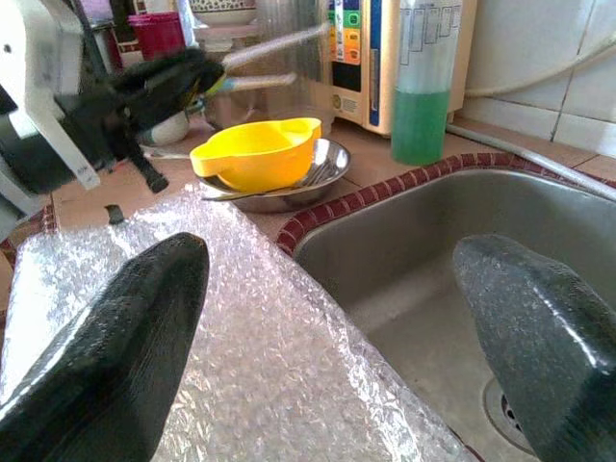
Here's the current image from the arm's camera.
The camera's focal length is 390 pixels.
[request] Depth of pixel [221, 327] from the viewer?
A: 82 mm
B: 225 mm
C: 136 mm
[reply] B: 225 mm
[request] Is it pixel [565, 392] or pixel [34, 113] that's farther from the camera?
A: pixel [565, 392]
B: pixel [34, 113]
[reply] B: pixel [34, 113]
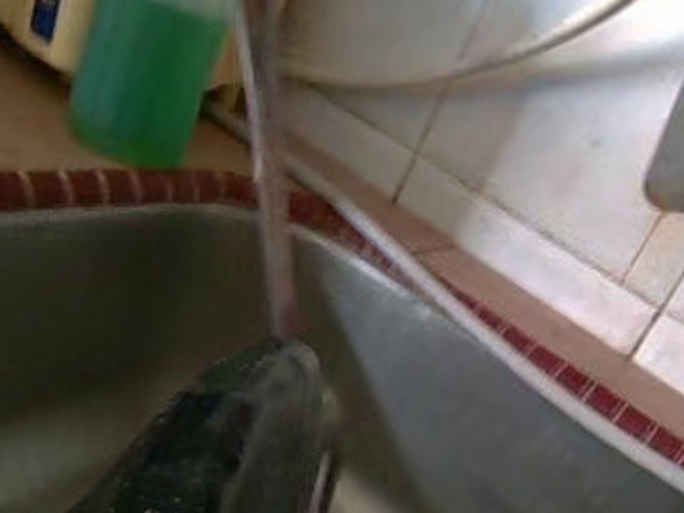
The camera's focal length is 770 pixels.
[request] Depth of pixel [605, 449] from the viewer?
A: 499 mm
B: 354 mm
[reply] B: 354 mm
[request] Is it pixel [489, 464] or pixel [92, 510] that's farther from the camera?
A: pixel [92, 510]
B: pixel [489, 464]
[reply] B: pixel [489, 464]
